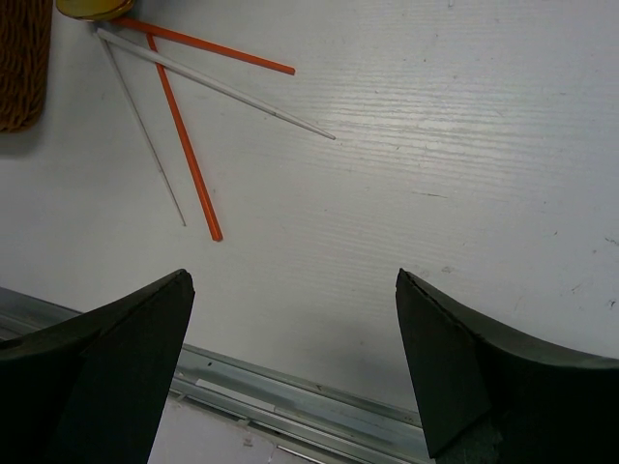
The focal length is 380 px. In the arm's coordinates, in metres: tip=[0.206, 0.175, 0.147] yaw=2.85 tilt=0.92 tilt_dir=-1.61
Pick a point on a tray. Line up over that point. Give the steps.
Tray: at (18, 68)
Spot straight below the gripper: (358, 258)
Offset right in the image ≈ -0.300 m
Offset up in the image ≈ 0.165 m
Image right, in the arm's axes = (cos(yaw), sin(yaw)) = (cos(2.85), sin(2.85)) = (-0.958, 0.287)
Image up, in the arm's axes = (-sin(yaw), cos(yaw)) = (-0.287, -0.958)
Move = offset right × image right + offset up × image up = -0.300 × (-0.958, 0.287) + 0.165 × (-0.287, -0.958) = (0.240, -0.244) m
Target = tip + move = (0.206, 0.175) + (0.240, -0.244) = (0.446, -0.069) m
Distance to move = √(0.240² + (-0.244)²) = 0.342 m
Lined up to begin with (within 0.02 m)? 0.342 ≥ 0.02, so no
